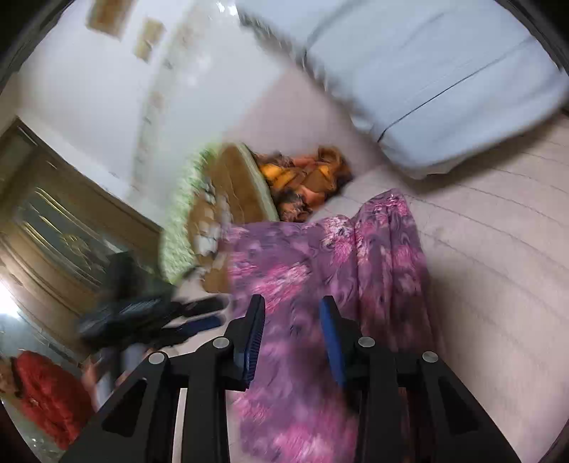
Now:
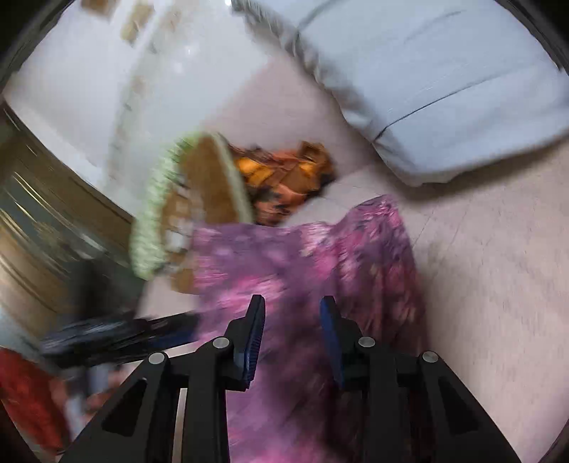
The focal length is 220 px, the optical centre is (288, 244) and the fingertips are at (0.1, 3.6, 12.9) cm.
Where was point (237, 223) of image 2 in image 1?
[264, 221]
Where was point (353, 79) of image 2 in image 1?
[356, 90]
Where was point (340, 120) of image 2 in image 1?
[350, 125]
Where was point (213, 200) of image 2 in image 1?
[240, 203]
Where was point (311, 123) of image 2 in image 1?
[326, 128]
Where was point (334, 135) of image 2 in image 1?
[347, 138]
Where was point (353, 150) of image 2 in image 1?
[365, 151]
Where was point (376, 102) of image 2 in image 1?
[377, 107]
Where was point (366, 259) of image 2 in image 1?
[377, 242]
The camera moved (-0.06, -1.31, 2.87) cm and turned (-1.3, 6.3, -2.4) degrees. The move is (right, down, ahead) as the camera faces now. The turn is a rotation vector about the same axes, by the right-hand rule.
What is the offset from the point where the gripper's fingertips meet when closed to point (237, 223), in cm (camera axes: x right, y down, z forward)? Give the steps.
In image 1: (264, 221)
Lens distortion: small
Without the rotation = (264, 221) rotated by (1.3, -6.3, 2.4) degrees = (240, 214)
Disparity in y = 214 - 223 = -9 px, too small to triangulate
Depth by eye ≈ 30.6 cm
Right of the camera ≈ -7.3 cm
Down from the camera ≈ -3.0 cm
From the fingertips = (right, down, depth) - fingertips = (-7.3, -3.0, 30.6) - (0.1, 3.6, 12.9) = (-7.4, -6.6, 17.7) cm
Between the fingers? no
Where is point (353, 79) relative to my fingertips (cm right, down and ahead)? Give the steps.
In image 1: (356, 90)
Lens distortion: too large to triangulate
Depth by eye ≈ 12.1 cm
Right of the camera ≈ 4.7 cm
Down from the camera ≈ -12.0 cm
From the fingertips = (right, down, depth) - fingertips = (4.7, -12.0, 12.1) - (0.1, 3.6, 12.9) = (4.6, -15.6, -0.8) cm
Between the fingers? no
